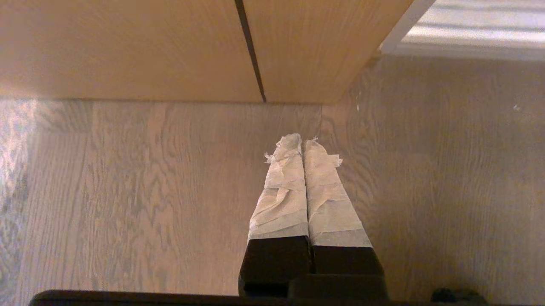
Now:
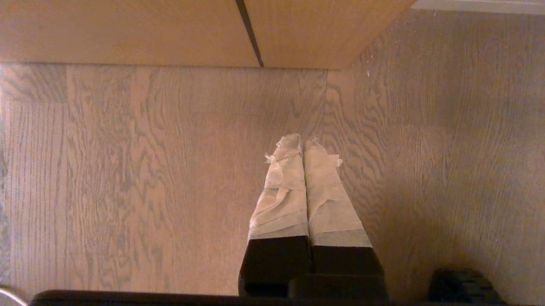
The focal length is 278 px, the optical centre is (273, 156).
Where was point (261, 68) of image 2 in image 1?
[264, 103]
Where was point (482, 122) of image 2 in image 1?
[462, 149]
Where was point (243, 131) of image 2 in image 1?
[247, 158]
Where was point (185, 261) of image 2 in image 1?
[188, 284]
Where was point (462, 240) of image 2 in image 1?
[457, 262]
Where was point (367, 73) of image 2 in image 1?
[356, 107]
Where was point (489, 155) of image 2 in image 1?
[473, 179]
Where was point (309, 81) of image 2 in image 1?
[306, 114]
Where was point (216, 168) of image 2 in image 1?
[221, 192]
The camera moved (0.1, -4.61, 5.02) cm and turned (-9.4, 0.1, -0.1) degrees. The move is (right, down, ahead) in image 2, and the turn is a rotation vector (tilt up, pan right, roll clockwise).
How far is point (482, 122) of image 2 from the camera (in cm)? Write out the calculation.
In image 1: (462, 149)
Lens distortion: small
With the camera's turn undone = (462, 149) rotated by (9.4, -0.1, 0.1) degrees = (465, 103)
Disparity in y = 103 - 122 = -19 px
Pixels from centre = 103 - 156 = -53 px
Depth = (focal length × move down - pixels from centre × move ahead) / disparity = (278 × (-4.61) - (-53) × 5.02) / (-19) = (-1281.58 - (-266.06)) / (-19) = -1015.52 / (-19) = 53.4 cm
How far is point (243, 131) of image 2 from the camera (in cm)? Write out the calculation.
In image 1: (247, 158)
Lens distortion: small
With the camera's turn undone = (247, 158) rotated by (9.4, -0.1, 0.1) degrees = (246, 112)
Disparity in y = 112 - 131 = -19 px
Pixels from centre = 112 - 156 = -44 px
Depth = (focal length × move down - pixels from centre × move ahead) / disparity = (278 × (-4.61) - (-44) × 5.02) / (-19) = (-1281.58 - (-220.88)) / (-19) = -1060.7 / (-19) = 55.8 cm
